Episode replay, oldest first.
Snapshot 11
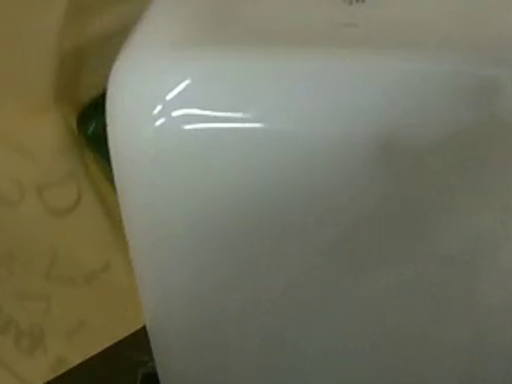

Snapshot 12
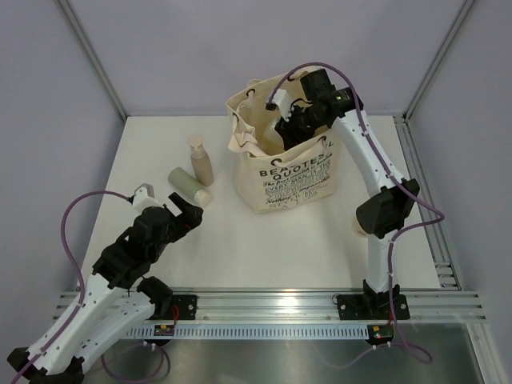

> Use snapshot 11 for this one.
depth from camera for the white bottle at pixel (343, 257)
0.065 m, roughly.
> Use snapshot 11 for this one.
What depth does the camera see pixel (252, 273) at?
I'd say 0.068 m.
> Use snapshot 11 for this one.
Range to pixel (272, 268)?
Pixel (272, 268) sits about 0.067 m away.
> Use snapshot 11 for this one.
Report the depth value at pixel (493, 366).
The depth is 0.071 m.
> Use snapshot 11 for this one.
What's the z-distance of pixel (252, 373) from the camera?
The depth is 0.074 m.
